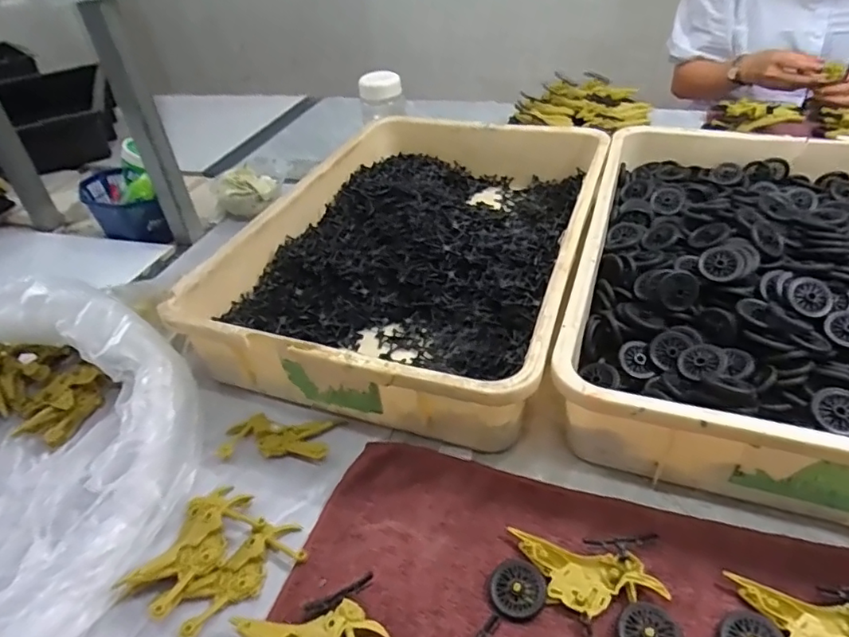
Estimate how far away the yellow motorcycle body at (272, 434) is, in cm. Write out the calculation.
Endpoints: (218, 449), (328, 449)
Actual size ≈ 9.9 cm
Apparent size = 328 − 218 = 110 px
Focal length ≈ 550 px
Distance = focal length × actual size / apparent size = 550 × 9.9 / 110 = 49.5 cm
